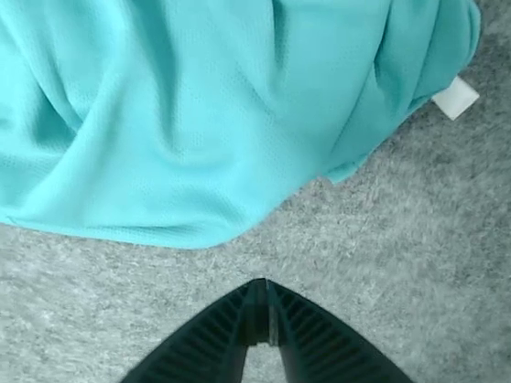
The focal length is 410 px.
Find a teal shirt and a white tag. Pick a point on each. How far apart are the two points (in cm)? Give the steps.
Teal shirt: at (210, 109), depth: about 15.1 cm
White tag: at (454, 98), depth: about 15.9 cm
Offset across the image: about 9.2 cm
Depth offset = 15.9 - 15.1 = 0.8 cm
Total distance = sqrt(offset across the image^2 + depth offset^2) = sqrt(9.2^2 + 0.8^2) = 9.2 cm
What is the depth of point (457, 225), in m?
0.197
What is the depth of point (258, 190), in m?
0.165
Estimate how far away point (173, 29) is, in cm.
13.7
